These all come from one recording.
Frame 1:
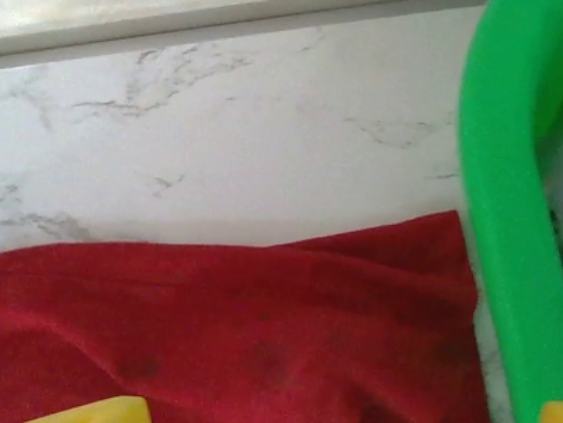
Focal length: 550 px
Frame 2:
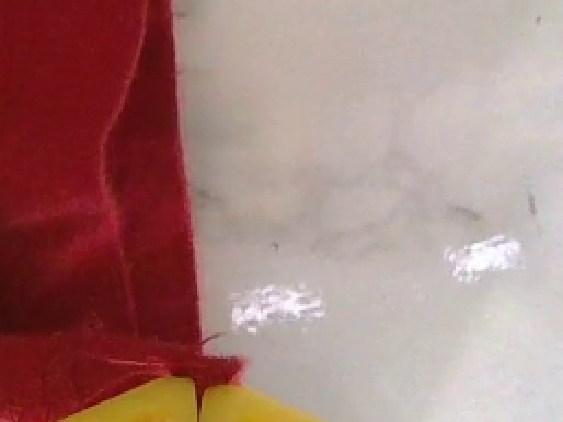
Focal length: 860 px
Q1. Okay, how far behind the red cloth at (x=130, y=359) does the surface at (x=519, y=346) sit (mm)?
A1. 30 millimetres.

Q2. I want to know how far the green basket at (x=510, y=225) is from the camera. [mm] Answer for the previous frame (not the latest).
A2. 117 millimetres.

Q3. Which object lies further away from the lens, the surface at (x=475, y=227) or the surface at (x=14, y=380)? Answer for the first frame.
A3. The surface at (x=14, y=380).

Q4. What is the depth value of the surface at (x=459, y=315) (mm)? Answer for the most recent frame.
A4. 151 millimetres.

